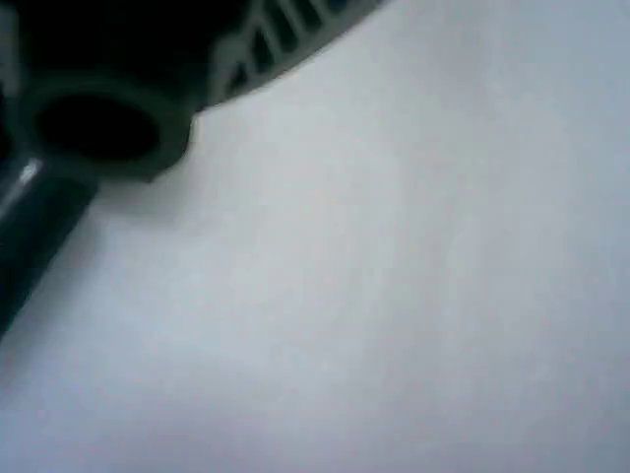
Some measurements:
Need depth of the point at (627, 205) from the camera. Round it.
Somewhere near 0.20 metres.

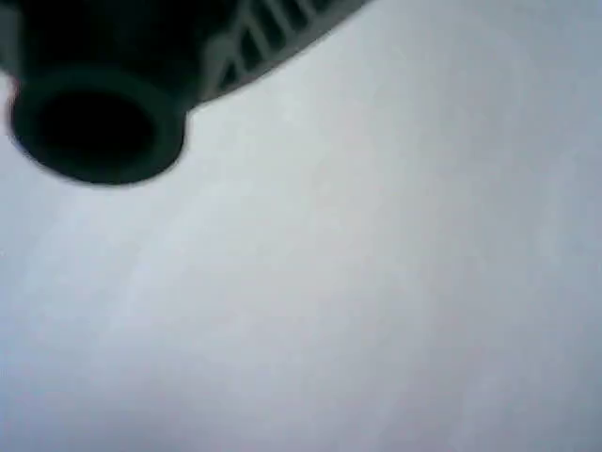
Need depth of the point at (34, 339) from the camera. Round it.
Somewhere near 0.24 metres.

